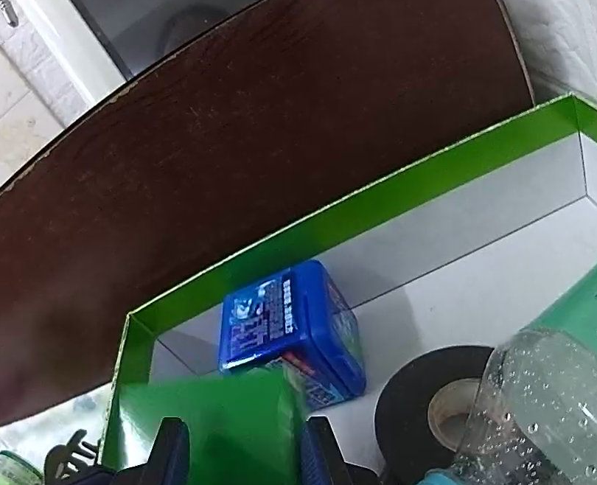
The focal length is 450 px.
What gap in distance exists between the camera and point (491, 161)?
0.22 m

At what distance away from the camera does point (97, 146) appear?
8.09 inches

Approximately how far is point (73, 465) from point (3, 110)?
0.70m

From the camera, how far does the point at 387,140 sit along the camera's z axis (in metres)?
0.22

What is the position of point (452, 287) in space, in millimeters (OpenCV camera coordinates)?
(84, 22, 238)

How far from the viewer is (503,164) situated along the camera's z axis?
0.22 m

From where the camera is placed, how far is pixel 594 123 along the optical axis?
0.19m

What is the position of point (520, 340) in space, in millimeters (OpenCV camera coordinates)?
(62, 25, 113)

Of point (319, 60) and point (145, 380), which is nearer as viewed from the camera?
point (319, 60)

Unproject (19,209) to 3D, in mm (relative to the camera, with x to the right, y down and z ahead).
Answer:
(-152, -23, 217)

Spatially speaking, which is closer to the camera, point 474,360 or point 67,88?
point 474,360

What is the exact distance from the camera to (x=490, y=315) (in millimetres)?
213

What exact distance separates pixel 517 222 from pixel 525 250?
17 millimetres

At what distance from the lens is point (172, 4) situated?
216 millimetres

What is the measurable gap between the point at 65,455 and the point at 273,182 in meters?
0.20

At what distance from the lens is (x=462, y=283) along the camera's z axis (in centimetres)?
23.6

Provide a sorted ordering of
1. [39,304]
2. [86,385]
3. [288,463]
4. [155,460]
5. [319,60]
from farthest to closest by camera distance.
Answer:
1. [86,385]
2. [39,304]
3. [319,60]
4. [288,463]
5. [155,460]

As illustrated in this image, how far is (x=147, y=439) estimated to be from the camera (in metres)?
0.12

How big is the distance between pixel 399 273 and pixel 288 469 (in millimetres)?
158

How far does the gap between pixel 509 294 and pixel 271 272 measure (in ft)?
0.41

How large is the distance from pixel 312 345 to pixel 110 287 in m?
0.13

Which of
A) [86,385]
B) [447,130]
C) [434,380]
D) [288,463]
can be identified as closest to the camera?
[288,463]

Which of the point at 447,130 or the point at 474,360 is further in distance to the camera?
the point at 447,130
